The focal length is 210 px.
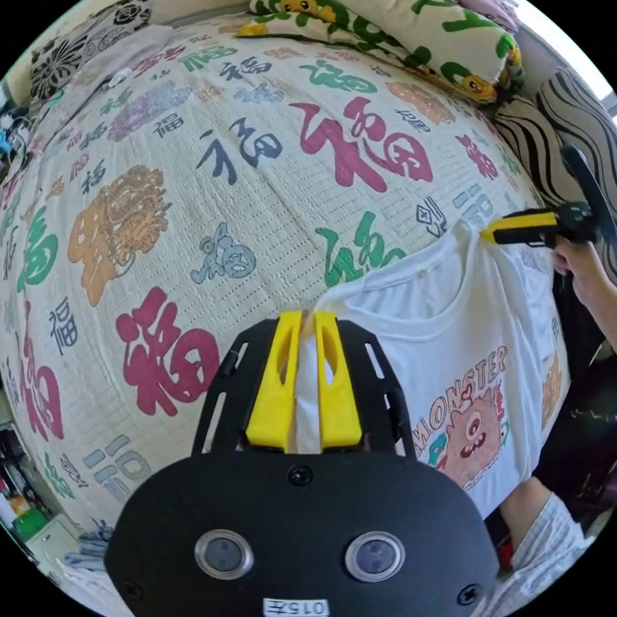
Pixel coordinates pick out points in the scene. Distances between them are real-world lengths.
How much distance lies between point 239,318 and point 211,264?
66mm

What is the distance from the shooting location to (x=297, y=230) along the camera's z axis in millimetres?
224

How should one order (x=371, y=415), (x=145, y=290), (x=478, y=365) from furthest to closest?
(x=478, y=365) → (x=145, y=290) → (x=371, y=415)

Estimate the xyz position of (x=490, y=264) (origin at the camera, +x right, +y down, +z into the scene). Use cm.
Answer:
(29.9, -7.2, 26.9)

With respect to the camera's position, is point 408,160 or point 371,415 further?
point 408,160

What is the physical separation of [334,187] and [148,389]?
1.055 feet

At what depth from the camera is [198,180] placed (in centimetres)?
21.6

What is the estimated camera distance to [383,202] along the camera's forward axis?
24.4 centimetres

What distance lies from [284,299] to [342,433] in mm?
167

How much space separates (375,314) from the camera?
0.223m

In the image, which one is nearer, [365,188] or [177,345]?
[177,345]

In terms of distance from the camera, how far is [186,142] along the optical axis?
21.9cm

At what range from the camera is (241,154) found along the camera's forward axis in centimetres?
22.4

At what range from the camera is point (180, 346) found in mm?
197

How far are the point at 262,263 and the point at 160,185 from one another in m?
0.185

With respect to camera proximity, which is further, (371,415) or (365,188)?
(365,188)

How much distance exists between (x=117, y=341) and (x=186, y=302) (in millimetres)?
107

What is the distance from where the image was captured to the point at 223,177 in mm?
219

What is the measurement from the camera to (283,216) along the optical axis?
8.80 inches

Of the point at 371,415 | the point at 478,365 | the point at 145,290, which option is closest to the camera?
the point at 371,415

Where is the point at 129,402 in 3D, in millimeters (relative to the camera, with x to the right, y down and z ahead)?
(-208, 110, 181)

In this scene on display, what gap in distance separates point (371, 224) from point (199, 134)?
10.97 inches

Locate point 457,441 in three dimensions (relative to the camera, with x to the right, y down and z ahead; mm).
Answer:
(216, 192, 227)
